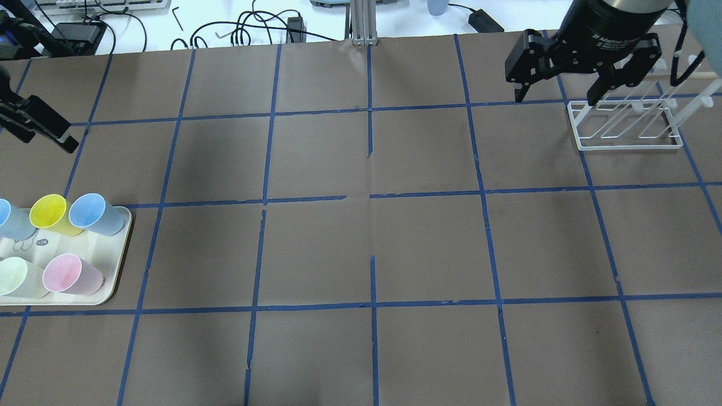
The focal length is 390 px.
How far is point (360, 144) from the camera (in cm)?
94.3
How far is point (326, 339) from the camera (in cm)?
76.5
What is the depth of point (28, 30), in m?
0.503
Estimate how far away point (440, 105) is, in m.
0.974
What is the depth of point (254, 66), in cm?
106.6
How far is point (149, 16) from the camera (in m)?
1.290
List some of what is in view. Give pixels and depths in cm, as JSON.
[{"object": "pink plastic cup", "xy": [65, 273], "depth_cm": 80.4}, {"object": "black power adapter", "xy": [479, 20], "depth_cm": 116.4}, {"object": "cream plastic tray", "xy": [56, 298], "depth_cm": 82.1}, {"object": "blue cup on desk", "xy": [435, 7], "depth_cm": 118.3}, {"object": "pale green plastic cup", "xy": [18, 277], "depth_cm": 80.0}]
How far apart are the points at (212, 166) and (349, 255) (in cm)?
40.1
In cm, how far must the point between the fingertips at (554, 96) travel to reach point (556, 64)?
8.4
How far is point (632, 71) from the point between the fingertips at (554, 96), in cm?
8.5
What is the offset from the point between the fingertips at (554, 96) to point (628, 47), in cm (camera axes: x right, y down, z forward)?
0.5, -1.1, -13.4
